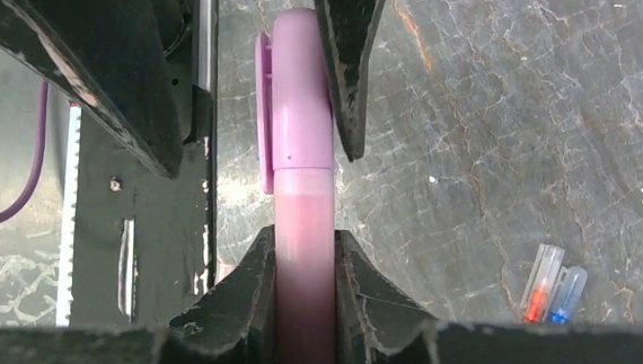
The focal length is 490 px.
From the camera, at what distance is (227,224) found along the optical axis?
0.364 m

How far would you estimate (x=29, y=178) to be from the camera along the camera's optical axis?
39.7cm

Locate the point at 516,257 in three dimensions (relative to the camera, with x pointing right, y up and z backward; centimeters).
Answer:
(12.7, -4.9, -31.8)

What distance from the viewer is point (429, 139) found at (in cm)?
34.5

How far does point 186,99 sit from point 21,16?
0.300 m

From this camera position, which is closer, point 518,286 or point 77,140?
point 518,286

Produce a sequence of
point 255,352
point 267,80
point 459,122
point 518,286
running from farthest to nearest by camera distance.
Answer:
point 459,122 > point 518,286 > point 267,80 > point 255,352

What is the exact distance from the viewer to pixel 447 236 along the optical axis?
330 millimetres

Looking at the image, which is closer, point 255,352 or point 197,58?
point 255,352

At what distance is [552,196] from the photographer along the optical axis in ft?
1.052

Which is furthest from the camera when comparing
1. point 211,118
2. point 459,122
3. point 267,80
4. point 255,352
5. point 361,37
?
point 211,118

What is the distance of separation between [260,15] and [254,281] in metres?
0.333

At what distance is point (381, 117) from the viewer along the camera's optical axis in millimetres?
355

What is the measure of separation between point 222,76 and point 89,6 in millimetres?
288

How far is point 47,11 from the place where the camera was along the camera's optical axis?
92mm

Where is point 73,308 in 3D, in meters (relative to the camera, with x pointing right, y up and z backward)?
(-0.192, -0.098, -0.373)

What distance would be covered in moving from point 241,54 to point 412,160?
0.526ft

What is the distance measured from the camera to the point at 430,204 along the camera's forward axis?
33.6 centimetres

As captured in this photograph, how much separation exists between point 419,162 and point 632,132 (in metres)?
0.138

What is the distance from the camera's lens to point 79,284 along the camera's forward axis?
37.6 centimetres

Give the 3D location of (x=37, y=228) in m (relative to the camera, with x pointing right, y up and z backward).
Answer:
(-0.232, -0.038, -0.394)

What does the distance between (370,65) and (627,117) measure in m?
0.176
